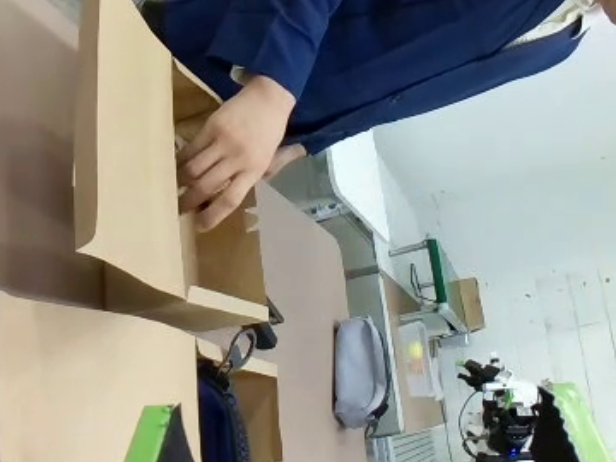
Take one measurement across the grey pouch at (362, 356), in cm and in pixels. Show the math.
Physical size ≈ 21.3 cm
Edges: (362, 317), (362, 426)
Apparent size = 426 - 317 = 109 px
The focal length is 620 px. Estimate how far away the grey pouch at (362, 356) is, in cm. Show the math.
Depth = focal length · physical size / apparent size = 620 · 21.3 / 109 = 121.2 cm
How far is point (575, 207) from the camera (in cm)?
374.6
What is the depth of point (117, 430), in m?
0.395
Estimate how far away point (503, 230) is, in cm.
383.8
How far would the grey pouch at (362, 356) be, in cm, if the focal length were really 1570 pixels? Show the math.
Depth = focal length · physical size / apparent size = 1570 · 21.3 / 109 = 306.8 cm
